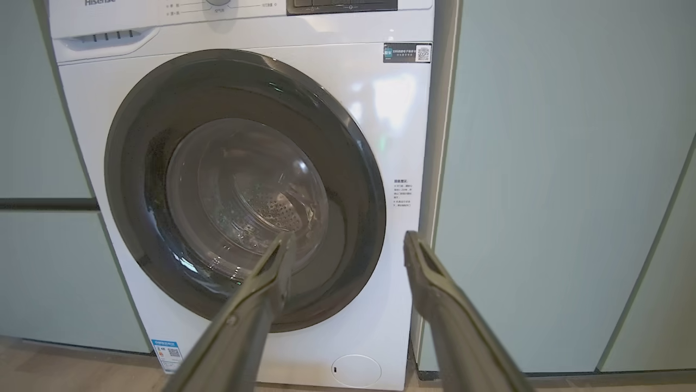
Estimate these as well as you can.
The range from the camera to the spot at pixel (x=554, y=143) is 43.5 cm.
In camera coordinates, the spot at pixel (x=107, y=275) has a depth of 57.3 cm.
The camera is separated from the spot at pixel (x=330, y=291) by 48.9 cm.
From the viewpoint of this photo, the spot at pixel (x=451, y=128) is 43.1 cm away.
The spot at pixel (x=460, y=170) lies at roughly 45.4 cm from the camera.
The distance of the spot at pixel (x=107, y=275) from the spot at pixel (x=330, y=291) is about 50.4 cm.
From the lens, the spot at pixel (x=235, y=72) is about 39.2 cm away.
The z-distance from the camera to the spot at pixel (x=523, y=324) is 55.6 cm.
